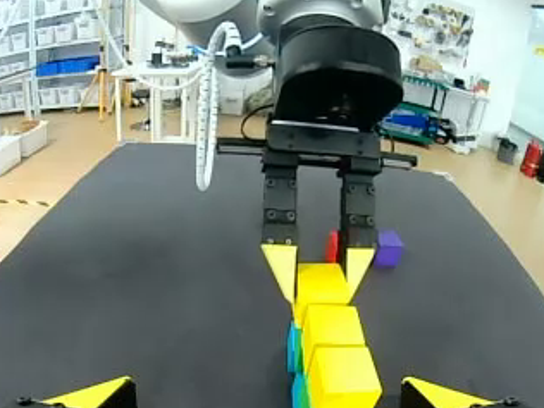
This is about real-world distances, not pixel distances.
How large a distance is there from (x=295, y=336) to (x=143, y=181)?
380 millimetres

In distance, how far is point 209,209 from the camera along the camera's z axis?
47.8 centimetres

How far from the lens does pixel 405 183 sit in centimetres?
63.1

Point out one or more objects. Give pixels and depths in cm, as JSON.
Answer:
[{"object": "purple cube", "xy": [389, 248], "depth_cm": 39.0}]

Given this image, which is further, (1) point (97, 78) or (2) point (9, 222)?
(1) point (97, 78)

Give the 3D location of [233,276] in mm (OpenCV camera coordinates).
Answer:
(-39, 72, 359)

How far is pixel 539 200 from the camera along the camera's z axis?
2817mm

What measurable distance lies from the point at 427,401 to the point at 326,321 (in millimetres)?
118

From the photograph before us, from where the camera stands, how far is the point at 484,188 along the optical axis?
2822 millimetres

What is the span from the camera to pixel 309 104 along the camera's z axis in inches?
7.95

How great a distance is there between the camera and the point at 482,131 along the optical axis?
4084mm

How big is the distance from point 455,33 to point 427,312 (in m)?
4.42

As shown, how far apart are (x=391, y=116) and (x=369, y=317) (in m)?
3.82

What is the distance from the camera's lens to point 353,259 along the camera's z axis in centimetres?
23.1

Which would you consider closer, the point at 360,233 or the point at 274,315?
the point at 360,233

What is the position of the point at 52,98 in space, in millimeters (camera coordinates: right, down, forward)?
(-2743, -1423, 3874)

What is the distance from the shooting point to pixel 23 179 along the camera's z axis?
225.4 cm
